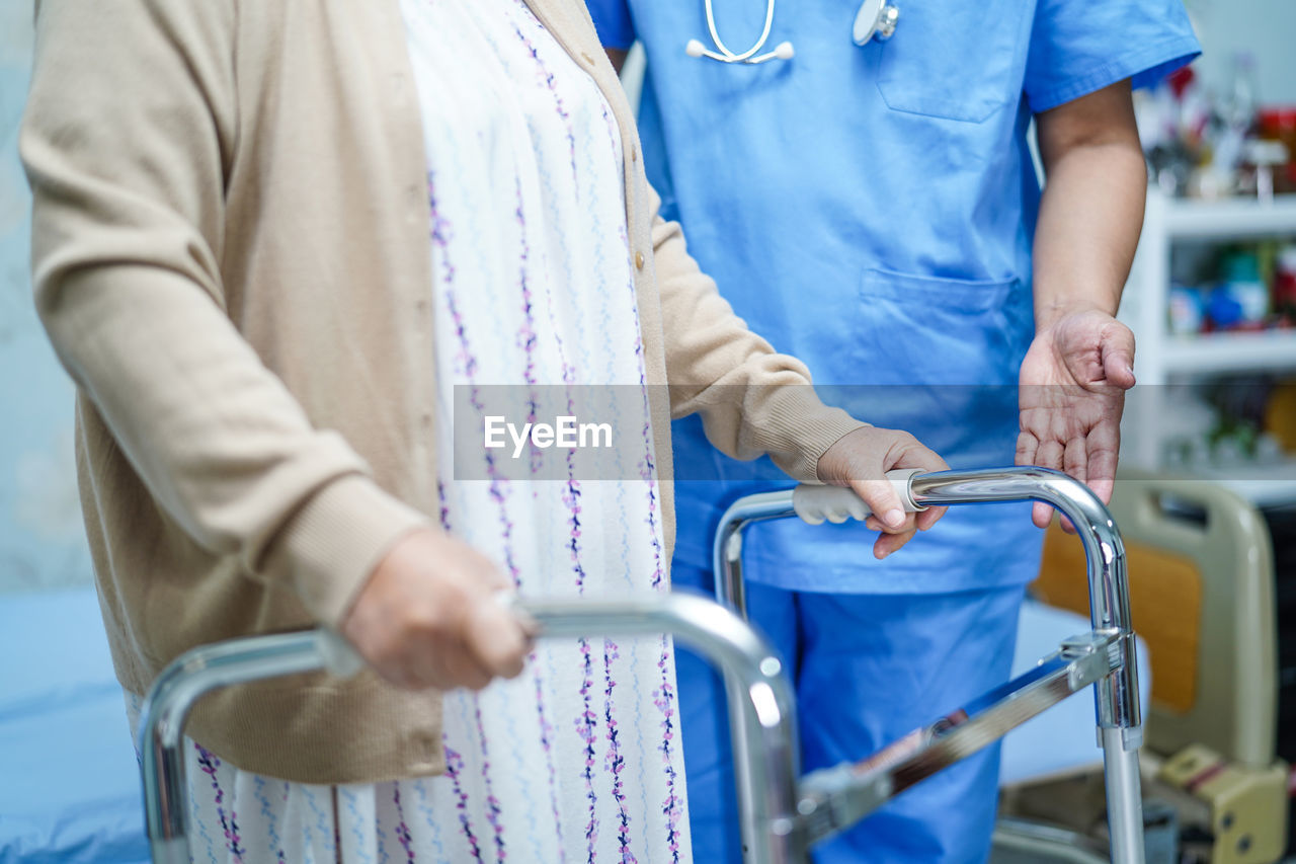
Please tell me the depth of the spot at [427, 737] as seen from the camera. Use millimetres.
1243mm
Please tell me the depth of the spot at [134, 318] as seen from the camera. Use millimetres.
1123mm
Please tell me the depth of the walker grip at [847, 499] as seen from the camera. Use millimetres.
1427mm
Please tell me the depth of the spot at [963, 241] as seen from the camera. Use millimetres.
1658mm
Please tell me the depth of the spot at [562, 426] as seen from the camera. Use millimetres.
1358mm
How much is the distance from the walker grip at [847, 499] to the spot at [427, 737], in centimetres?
41.3cm
